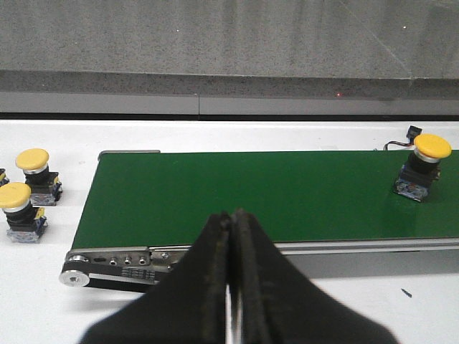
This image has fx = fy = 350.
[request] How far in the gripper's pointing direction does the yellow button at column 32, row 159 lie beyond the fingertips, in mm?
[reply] Something like 315 millimeters.
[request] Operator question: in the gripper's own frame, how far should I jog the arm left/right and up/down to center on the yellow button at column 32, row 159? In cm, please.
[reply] Move 23.8 centimeters to the left and 8.4 centimeters down.
